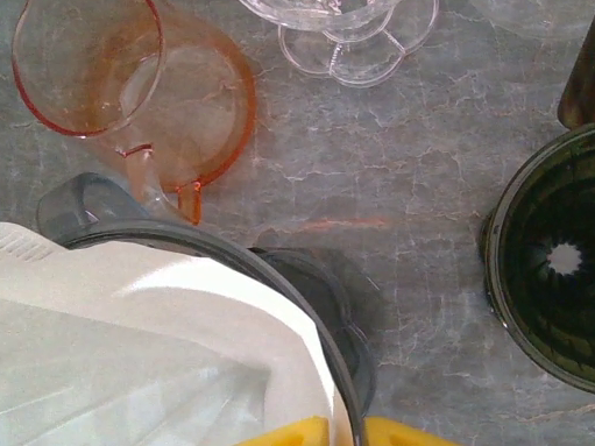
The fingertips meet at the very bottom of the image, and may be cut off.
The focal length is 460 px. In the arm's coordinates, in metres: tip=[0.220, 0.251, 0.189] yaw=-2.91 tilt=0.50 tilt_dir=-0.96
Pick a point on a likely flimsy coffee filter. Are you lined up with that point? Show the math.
Likely flimsy coffee filter: at (121, 377)
Spot straight below the gripper: (347, 438)
Error right in the image ≈ -0.071 m
Error up in the image ≈ 0.003 m
Image right, in the arm's axes = (cos(yaw), sin(yaw)) = (cos(-2.91), sin(-2.91)) = (-0.973, -0.230)
Image up, in the arm's axes = (-sin(yaw), cos(yaw)) = (0.230, -0.973)
Move = error right × image right + error up × image up = -0.071 × (-0.973, -0.230) + 0.003 × (0.230, -0.973) = (0.070, 0.013) m
Target = tip + move = (0.220, 0.251) + (0.070, 0.013) = (0.290, 0.264) m
Distance to move = √(0.070² + 0.013²) = 0.071 m
Lined up (within 0.02 m)? 0.071 ≥ 0.02, so no
